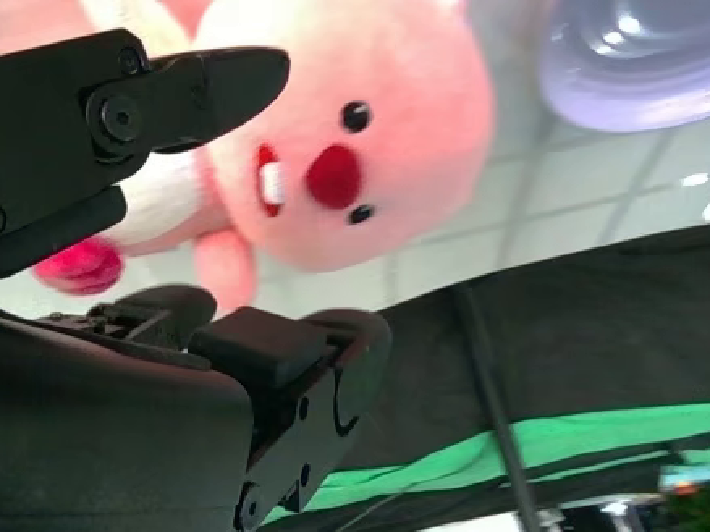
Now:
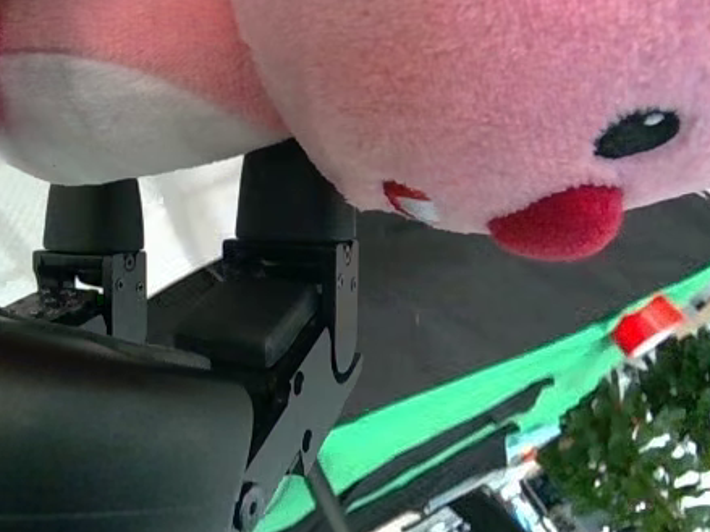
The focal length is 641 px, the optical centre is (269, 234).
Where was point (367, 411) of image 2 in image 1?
[567, 413]
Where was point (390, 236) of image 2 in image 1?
[620, 257]
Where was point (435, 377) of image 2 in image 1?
[639, 399]
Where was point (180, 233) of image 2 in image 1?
[492, 242]
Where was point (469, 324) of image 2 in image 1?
[684, 358]
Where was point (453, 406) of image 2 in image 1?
[643, 428]
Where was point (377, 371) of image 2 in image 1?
[583, 379]
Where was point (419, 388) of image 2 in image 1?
[621, 405]
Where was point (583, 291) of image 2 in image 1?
out of view
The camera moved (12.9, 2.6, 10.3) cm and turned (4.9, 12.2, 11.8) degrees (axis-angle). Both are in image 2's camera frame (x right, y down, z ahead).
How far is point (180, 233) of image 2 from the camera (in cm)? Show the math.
In image 1: (492, 242)
Lens distortion: small
Corrected for the turn = (492, 242) rotated by (-4.9, -12.2, -11.8) degrees = (351, 265)
Shift in x = 351 - 180 = 171 px
Pixels from centre = 351 - 269 = 82 px
Depth = (focal length · move right - pixels from centre · move ahead) / shift = (641 · 12.9 - 82 · 10.3) / 171 = (8268.9 - 844.6) / 171 = 7424.3 / 171 = 43.4 cm
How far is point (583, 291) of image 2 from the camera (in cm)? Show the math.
In image 1: out of view, so can't triangulate
Estimated depth ≈ 80.9 cm
